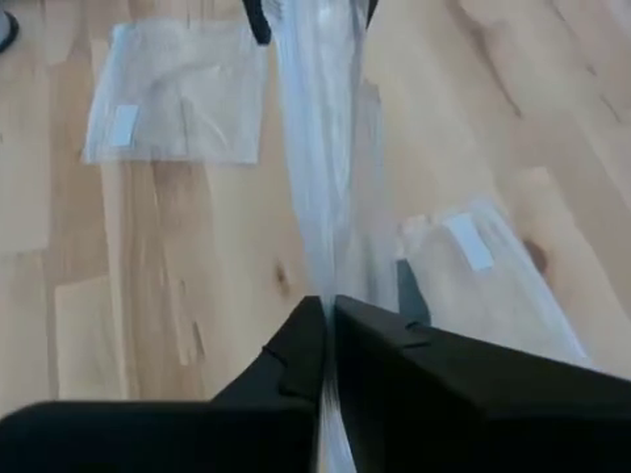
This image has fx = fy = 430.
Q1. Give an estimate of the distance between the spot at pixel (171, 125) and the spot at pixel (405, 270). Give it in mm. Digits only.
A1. 232

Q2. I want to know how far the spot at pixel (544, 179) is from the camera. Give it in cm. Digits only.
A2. 34.9

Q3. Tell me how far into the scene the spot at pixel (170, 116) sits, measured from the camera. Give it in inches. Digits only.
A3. 14.5

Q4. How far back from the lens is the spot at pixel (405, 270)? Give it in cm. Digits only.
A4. 31.9

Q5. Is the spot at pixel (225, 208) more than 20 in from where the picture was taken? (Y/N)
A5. N

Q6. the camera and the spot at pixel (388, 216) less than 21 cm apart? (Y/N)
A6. N

